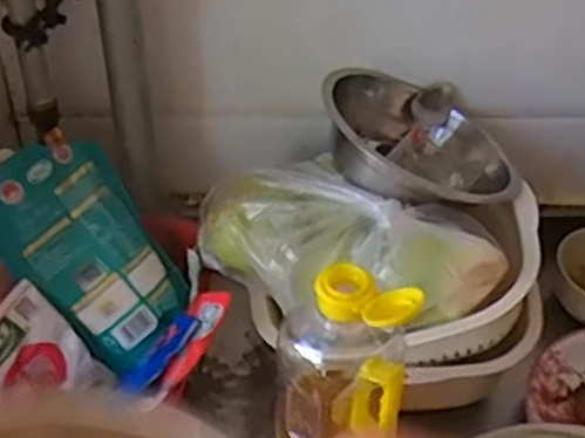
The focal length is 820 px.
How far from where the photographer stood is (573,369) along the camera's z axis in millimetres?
740

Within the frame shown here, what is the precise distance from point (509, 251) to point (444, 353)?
10.9 centimetres

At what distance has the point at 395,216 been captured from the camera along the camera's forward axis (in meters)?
0.611

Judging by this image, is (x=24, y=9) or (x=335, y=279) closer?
(x=335, y=279)

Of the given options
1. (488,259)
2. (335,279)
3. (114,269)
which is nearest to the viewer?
(335,279)

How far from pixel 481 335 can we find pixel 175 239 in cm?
28.5

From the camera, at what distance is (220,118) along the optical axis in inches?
31.32

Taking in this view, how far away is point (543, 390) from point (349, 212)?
243mm

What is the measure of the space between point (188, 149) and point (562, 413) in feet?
1.381

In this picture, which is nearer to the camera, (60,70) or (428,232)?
(428,232)

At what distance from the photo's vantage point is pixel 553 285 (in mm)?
794

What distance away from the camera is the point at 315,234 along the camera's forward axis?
2.159 feet

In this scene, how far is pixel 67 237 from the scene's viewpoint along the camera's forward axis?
0.667 meters

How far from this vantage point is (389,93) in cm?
73.2

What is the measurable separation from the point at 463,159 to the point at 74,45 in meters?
0.363

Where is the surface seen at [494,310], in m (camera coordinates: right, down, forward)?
(0.155, 0.071, 0.633)

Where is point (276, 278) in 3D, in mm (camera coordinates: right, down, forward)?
(-13, 46, 636)

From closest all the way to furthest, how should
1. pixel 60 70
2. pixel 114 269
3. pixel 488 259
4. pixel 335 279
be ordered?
pixel 335 279
pixel 488 259
pixel 114 269
pixel 60 70

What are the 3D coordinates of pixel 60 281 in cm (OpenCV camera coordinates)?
(-18.5, 5.0, 65.8)

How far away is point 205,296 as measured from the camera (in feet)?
2.091

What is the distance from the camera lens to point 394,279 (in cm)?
59.4

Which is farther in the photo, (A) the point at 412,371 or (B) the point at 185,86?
(B) the point at 185,86

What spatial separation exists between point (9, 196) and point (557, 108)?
0.525m
